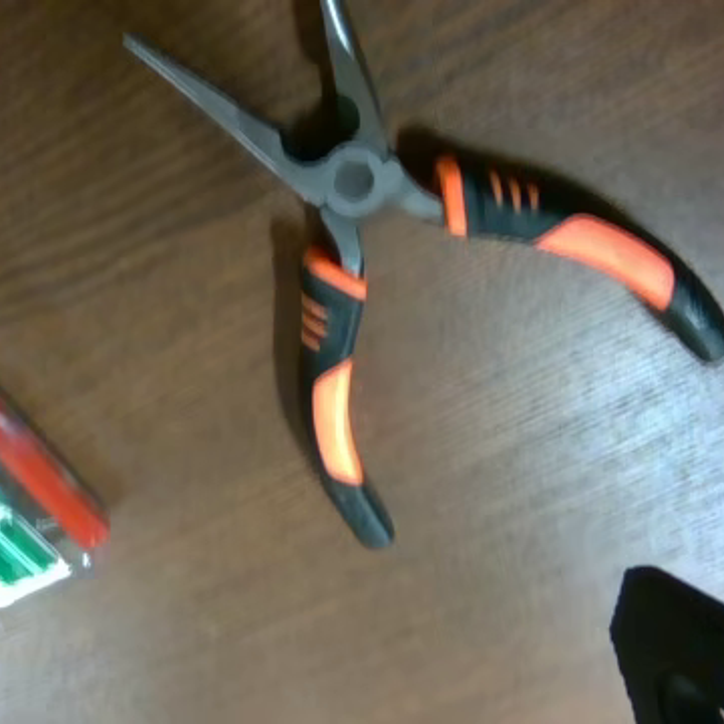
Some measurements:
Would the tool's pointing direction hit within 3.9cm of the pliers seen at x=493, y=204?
Nope.
